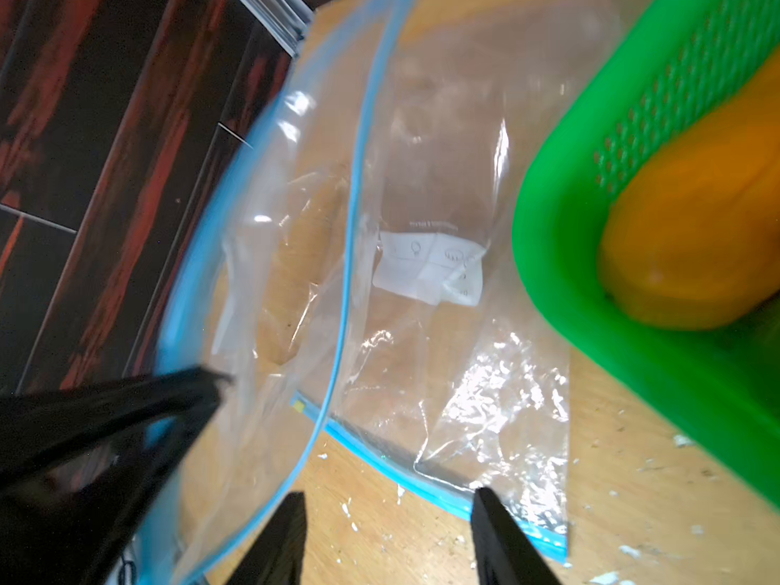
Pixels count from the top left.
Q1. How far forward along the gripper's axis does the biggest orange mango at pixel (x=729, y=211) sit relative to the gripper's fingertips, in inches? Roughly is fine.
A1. Around 3 inches.

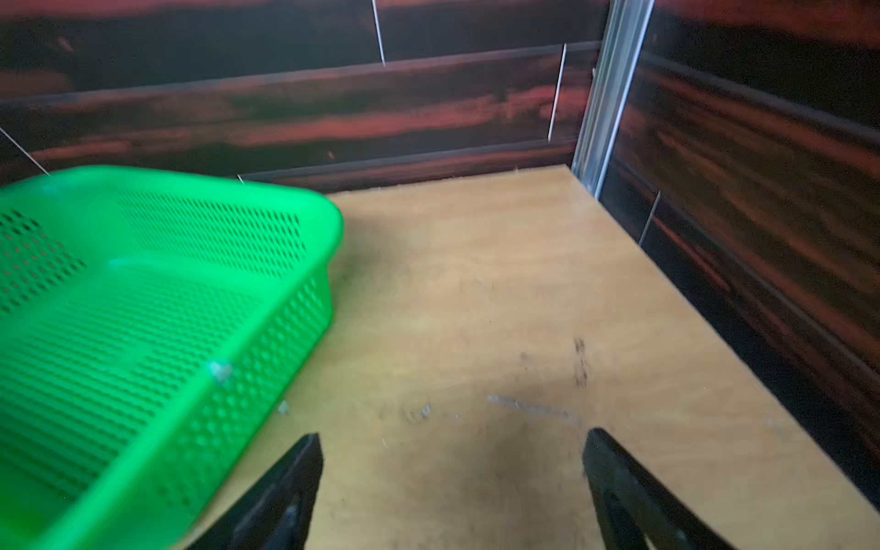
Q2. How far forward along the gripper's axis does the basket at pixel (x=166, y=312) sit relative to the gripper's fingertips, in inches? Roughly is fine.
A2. Around 7 inches.

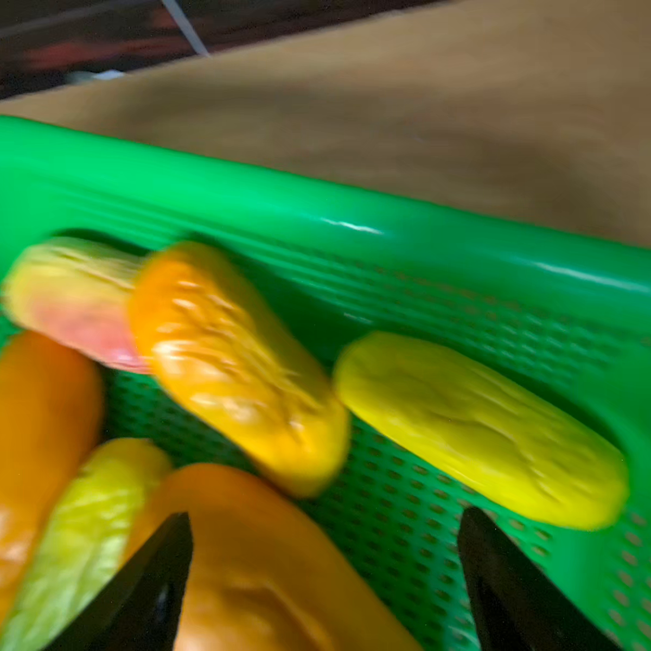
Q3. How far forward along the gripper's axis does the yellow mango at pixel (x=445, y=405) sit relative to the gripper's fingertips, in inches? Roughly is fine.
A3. Around 2 inches.

